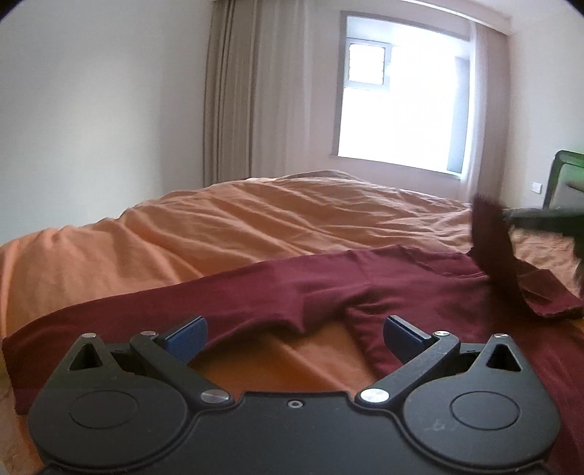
Query: How far away from the viewer does the spot at pixel x=449, y=45 sit?
A) 1.00 m
B) 2.12 m
Result: B
Query: Can you tell me which is farther away, the spot at pixel x=116, y=113 or the spot at pixel x=225, y=27?
A) the spot at pixel x=225, y=27
B) the spot at pixel x=116, y=113
Result: A
Query: Along the viewing direction, how far away is the spot at pixel x=393, y=154?
A) 3.14 m
B) 1.52 m
Result: A
Query: Compute the depth of the spot at pixel x=124, y=242 in camera coordinates.
A) 0.17 m
B) 0.04 m
C) 0.34 m
D) 0.09 m
Result: C
Query: Quick one: the spot at pixel x=475, y=159 or the spot at pixel x=348, y=95, which is farther out from the camera?
A) the spot at pixel x=475, y=159
B) the spot at pixel x=348, y=95
Result: B
